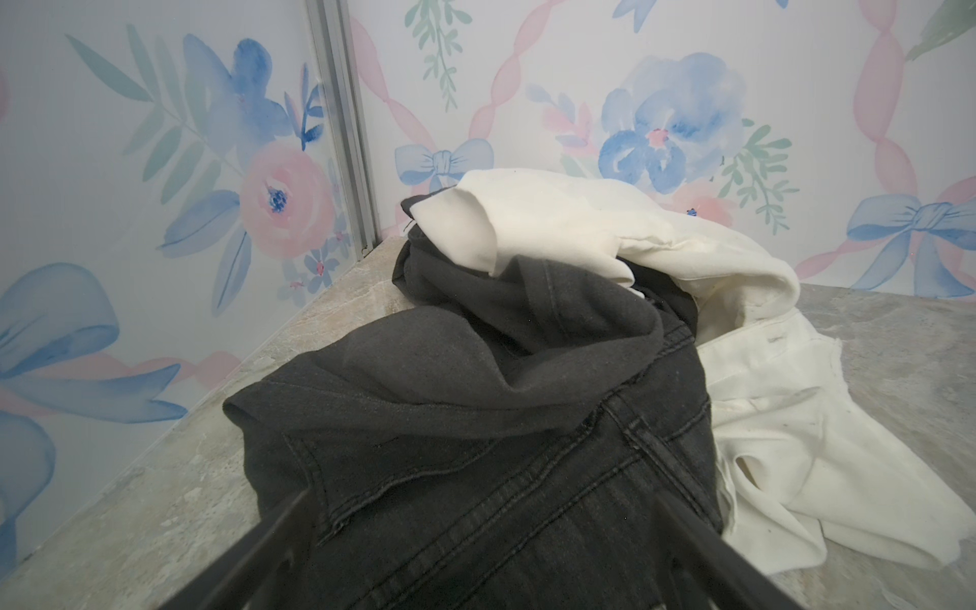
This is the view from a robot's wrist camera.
[INFO] lateral move to align with the white garment at [821, 475]: 18cm to the right.
[INFO] distance, fingertips to the black garment at [483, 433]: 8cm.
[INFO] forward distance from fingertips along the gripper's axis to the white garment at [821, 475]: 6cm.
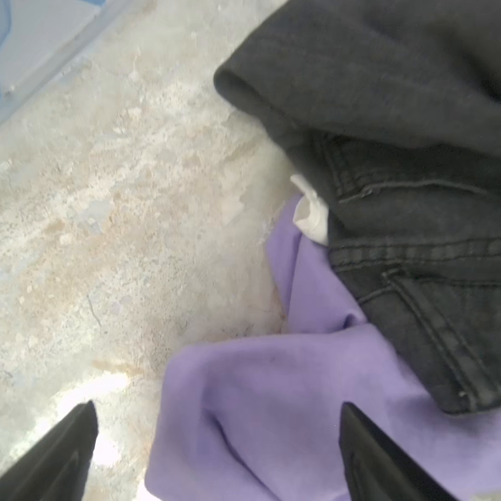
[INFO] lateral move to align with the white garment at [309, 218]: 5cm to the right.
[INFO] distance, fingertips to the black garment at [443, 112]: 14cm.
[INFO] forward distance from fingertips along the gripper's axis to the white garment at [309, 218]: 8cm.
